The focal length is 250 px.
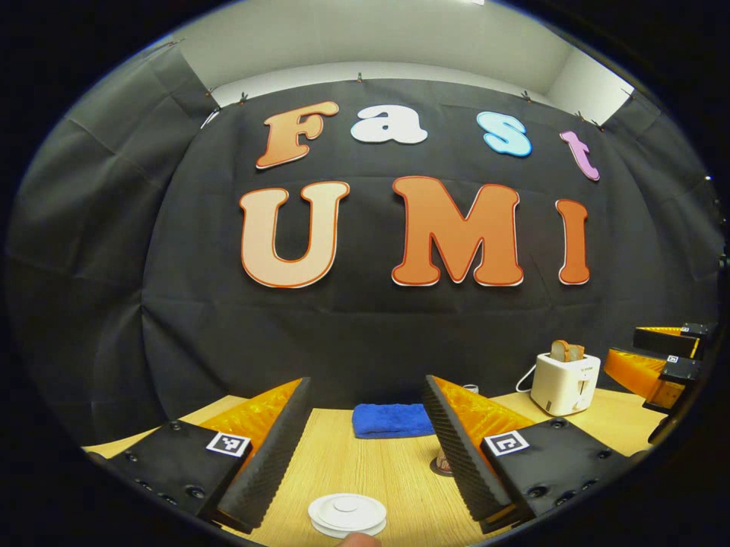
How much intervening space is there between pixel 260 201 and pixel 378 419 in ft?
2.370

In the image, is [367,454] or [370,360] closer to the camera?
[367,454]

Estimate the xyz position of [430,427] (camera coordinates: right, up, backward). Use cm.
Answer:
(14.4, -37.9, -41.6)

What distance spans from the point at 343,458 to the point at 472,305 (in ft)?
1.601

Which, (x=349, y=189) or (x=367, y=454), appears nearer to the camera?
(x=367, y=454)

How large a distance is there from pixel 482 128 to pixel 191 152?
1048 millimetres

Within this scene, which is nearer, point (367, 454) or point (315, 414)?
point (367, 454)

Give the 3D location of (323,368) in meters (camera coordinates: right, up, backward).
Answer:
(-0.109, -0.282, -0.589)

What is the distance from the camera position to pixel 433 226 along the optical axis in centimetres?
58.0

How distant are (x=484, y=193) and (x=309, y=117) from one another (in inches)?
25.32

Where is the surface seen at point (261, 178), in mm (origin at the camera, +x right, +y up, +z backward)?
(-317, 333, -646)

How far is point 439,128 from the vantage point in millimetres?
634

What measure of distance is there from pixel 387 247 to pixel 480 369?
0.451 meters

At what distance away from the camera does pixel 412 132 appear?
647 millimetres

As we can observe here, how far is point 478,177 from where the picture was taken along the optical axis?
58.6cm

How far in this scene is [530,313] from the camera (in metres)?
0.543

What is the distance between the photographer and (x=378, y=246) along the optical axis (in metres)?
0.597

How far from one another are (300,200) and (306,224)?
8.3 cm

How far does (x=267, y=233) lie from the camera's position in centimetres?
61.8

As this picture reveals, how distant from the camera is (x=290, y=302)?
596 millimetres

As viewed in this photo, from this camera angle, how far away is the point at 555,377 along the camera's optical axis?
0.388 meters
